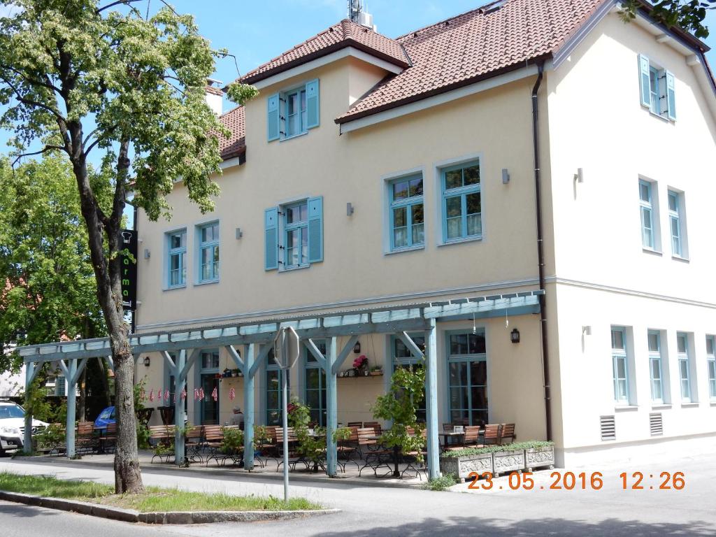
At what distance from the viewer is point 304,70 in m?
20.2

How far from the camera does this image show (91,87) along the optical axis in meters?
12.5

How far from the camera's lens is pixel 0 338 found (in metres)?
27.9

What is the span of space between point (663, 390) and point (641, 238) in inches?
134

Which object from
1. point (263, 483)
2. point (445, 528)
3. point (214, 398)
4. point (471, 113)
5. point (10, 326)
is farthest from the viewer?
point (10, 326)

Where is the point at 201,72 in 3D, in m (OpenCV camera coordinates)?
(-2.53, -3.15, 13.31)

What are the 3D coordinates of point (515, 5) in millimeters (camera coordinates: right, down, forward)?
(3918, -6523, 20562)

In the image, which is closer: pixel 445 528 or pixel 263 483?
pixel 445 528

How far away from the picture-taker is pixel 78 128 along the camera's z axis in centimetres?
1306

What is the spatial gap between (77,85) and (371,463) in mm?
8563

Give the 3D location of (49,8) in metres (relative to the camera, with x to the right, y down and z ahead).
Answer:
(-4.71, -3.96, 12.62)

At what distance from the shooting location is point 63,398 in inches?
1169

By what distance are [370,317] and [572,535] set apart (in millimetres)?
6373

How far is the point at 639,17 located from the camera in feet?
61.1

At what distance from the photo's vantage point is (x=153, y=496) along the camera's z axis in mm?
11859

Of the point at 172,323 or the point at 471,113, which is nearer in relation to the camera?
the point at 471,113

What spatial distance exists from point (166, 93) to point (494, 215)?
6.83m

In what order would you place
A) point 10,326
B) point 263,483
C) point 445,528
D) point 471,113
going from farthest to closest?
point 10,326
point 471,113
point 263,483
point 445,528

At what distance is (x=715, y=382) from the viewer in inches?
794

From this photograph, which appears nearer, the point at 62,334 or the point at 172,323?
the point at 172,323

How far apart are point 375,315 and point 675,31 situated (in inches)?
436

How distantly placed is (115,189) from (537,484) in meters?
8.61

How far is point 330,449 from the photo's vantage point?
14.5m
